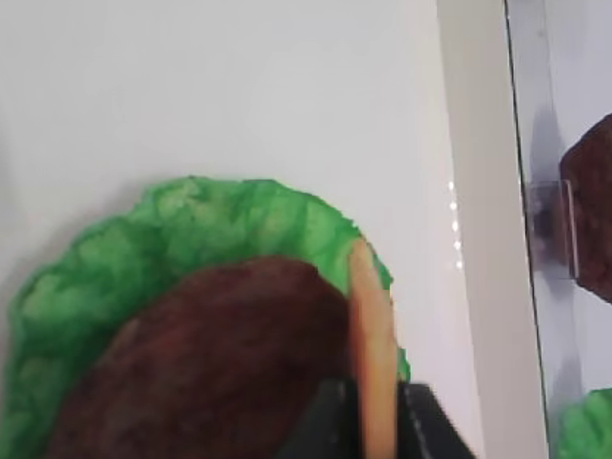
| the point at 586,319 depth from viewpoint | 338 millimetres |
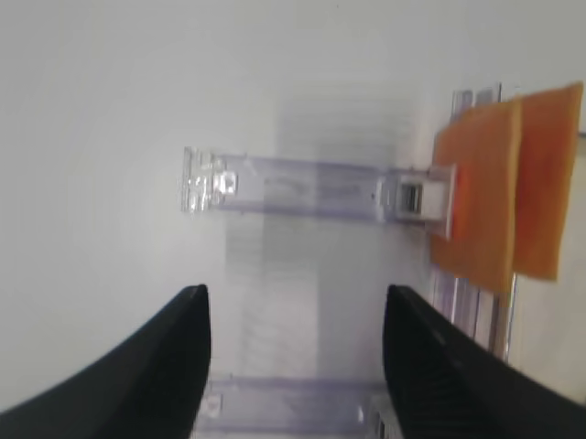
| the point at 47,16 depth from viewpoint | 277 millimetres |
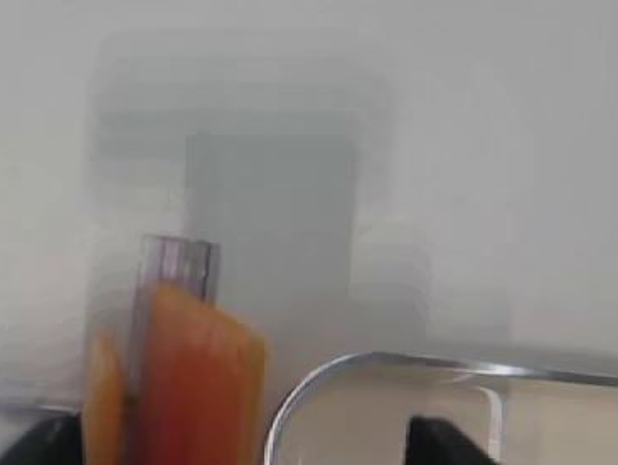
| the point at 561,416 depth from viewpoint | 264 millimetres |
